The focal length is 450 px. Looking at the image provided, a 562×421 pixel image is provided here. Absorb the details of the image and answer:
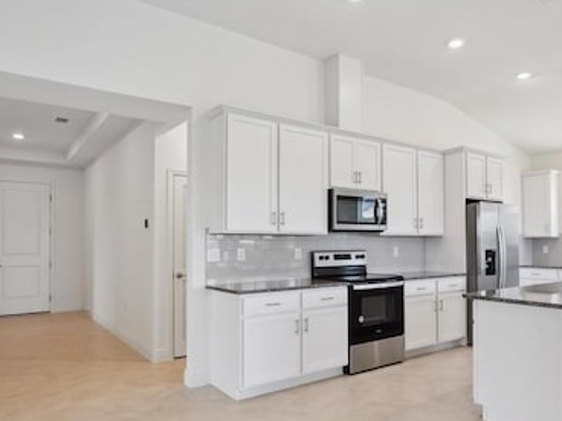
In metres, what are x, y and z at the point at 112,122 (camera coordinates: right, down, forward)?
(-2.03, -1.05, 5.83)

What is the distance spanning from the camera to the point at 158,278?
4.95 meters

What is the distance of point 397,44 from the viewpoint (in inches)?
178

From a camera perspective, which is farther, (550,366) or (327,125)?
(327,125)

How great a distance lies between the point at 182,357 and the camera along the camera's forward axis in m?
4.98

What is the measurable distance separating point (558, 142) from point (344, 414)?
18.6 feet

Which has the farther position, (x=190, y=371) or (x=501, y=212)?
(x=501, y=212)

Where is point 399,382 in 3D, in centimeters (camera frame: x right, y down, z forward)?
(105, 152, 378)

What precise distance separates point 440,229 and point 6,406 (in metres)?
4.63

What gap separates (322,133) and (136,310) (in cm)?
308

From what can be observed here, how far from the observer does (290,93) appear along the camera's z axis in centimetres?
470

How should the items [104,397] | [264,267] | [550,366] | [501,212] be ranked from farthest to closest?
[501,212] > [264,267] > [104,397] > [550,366]

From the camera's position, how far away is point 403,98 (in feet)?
18.5

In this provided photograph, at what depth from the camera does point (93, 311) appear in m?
7.65

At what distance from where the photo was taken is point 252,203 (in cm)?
397

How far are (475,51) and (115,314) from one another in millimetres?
5571

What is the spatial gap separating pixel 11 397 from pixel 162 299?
1.61m

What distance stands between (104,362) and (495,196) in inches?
196

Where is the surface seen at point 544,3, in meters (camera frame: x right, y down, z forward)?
(2.15, -1.67, 3.64)

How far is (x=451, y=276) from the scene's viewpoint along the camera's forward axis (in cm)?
495

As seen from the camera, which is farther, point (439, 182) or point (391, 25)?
point (439, 182)

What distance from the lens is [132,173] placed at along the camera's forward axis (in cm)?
594

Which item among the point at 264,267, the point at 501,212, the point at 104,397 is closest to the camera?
the point at 104,397
